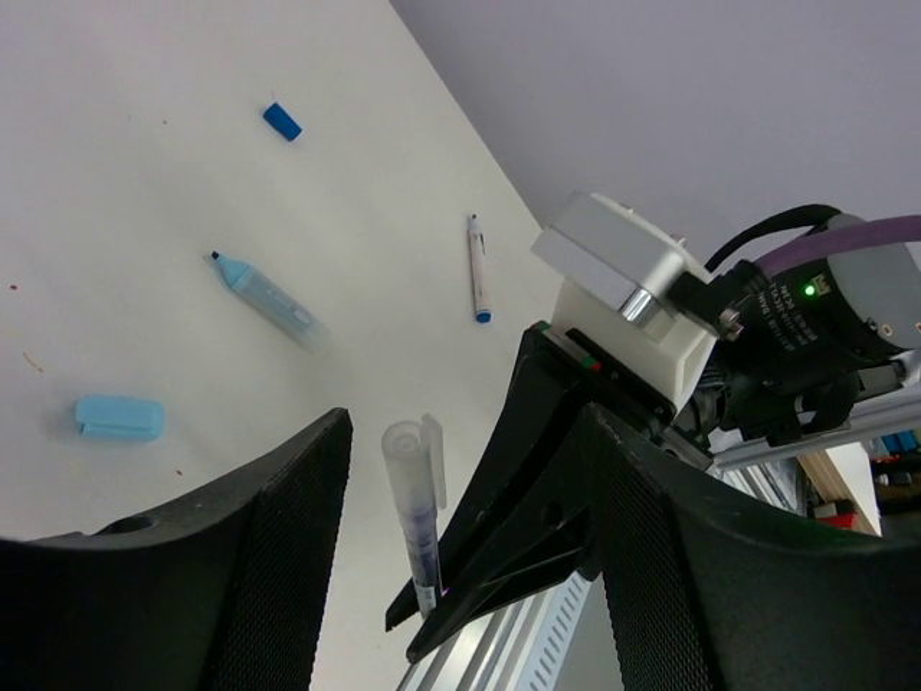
Towing the dark blue cap located at x=282, y=121 and the pale blue cap located at x=120, y=418 away from the lens together, is the pale blue cap located at x=120, y=418 the trailing one? Yes.
Shifting my gaze from the pale blue cap located at x=120, y=418 to the dark blue cap located at x=282, y=121 in this shot, do my eyes move right or left? Right.
If the camera were centred on the pale blue cap located at x=120, y=418 and should pan to centre the dark blue cap located at x=282, y=121, which pan direction would be an error, left or right? Left.
If the items were listed from top to bottom as they appear in the image, would the dark blue cap located at x=282, y=121 come before the pale blue cap located at x=120, y=418? Yes.
